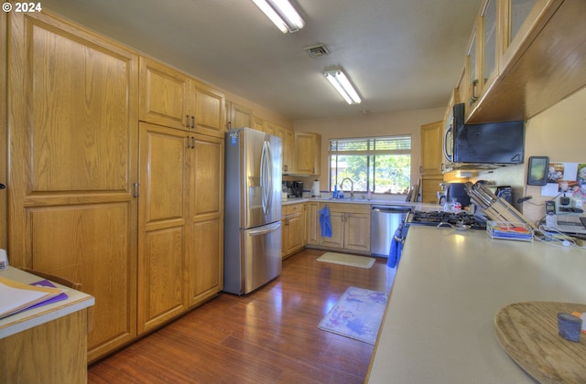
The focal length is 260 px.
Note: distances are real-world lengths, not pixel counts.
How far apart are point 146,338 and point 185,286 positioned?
1.44 feet

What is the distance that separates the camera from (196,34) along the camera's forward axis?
2.24 meters

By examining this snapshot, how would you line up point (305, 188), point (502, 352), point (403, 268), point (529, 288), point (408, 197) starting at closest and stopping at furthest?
point (502, 352) < point (529, 288) < point (403, 268) < point (408, 197) < point (305, 188)

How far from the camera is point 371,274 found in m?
3.34

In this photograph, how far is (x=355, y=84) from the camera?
333 cm

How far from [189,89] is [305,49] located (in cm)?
111

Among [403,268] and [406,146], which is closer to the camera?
[403,268]

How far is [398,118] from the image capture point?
4.56 meters

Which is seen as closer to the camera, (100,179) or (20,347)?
(20,347)

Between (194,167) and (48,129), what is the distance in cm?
101

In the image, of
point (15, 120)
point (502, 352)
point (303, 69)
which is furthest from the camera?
point (303, 69)

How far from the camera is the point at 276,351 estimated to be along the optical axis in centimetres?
182

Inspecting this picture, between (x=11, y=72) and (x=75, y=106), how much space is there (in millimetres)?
280

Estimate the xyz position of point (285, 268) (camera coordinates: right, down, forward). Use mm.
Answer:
(-106, 1038, 3596)

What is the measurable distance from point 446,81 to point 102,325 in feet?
13.2

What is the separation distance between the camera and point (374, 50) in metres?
2.47

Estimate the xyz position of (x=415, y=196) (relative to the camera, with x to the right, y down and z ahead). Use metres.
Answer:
(2.00, 0.07, 4.32)

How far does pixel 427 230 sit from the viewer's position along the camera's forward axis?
1734 mm

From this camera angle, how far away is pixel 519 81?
1.03 metres

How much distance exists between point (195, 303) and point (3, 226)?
4.80 ft

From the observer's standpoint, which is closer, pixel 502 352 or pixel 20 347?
pixel 502 352

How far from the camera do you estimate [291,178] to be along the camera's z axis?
5215mm

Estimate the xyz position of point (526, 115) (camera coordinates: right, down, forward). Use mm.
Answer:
(1348, -440, 1525)
